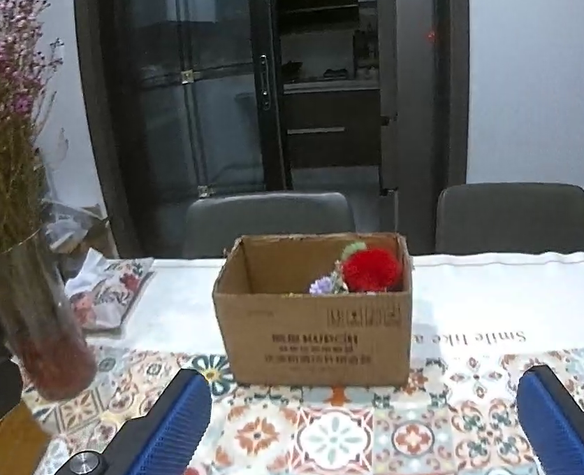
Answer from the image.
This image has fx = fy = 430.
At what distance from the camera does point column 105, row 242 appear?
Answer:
Point column 105, row 242 appears at a camera distance of 190.5 cm.
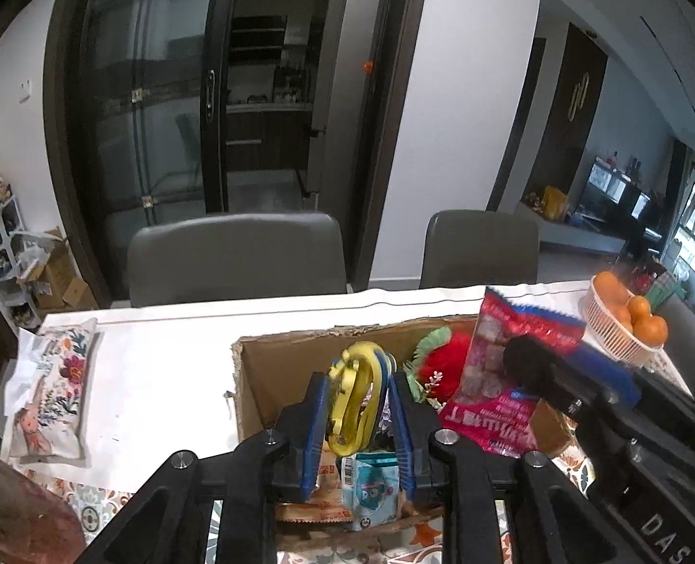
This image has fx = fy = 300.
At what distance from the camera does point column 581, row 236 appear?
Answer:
Point column 581, row 236 appears at a camera distance of 225.1 cm.
